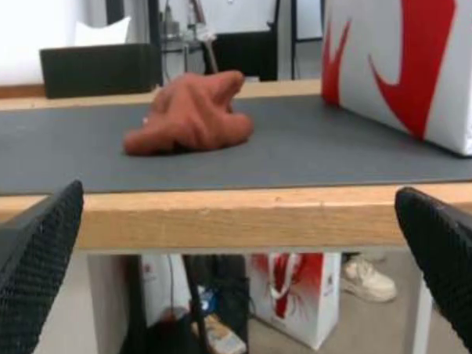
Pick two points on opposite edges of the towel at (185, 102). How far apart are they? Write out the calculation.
Actual span ~ 7.3 cm
Edge pixels: (183, 75), (189, 151)
Span in the image = sqrt((189 - 183)**2 + (151 - 75)**2) = 76 px
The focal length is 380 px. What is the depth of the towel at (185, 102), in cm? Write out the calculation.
Distance from the camera = focal length * actual span / span in the image = 380 * 7.3 / 76 = 36.5 cm
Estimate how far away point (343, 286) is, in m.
1.55
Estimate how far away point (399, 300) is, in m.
1.50
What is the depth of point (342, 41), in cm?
46.2
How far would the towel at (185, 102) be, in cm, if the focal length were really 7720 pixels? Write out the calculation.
Distance from the camera = focal length * actual span / span in the image = 7720 * 7.3 / 76 = 741.5 cm
